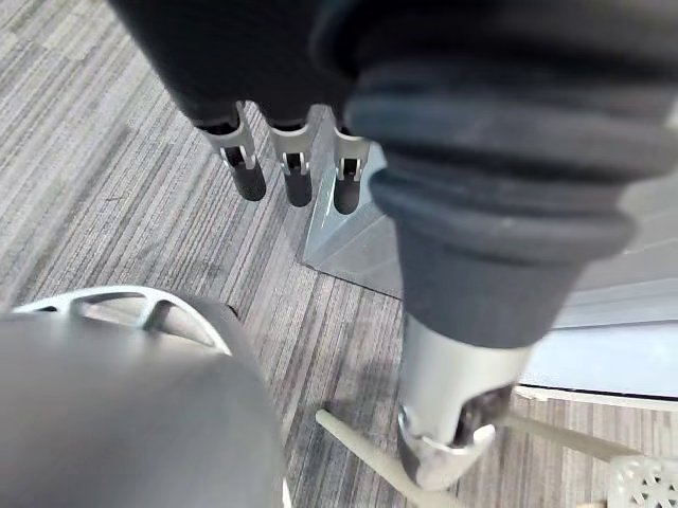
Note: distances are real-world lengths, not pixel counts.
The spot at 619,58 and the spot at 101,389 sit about 0.193 meters from each other.
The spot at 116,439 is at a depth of 0.117 meters.
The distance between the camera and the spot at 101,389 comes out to 0.139 meters.
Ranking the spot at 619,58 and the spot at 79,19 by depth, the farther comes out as the spot at 79,19.
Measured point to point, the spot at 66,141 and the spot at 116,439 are 0.619 meters apart.
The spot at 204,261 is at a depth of 0.565 meters.
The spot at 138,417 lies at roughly 0.132 meters from the camera.
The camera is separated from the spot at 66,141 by 0.528 meters.
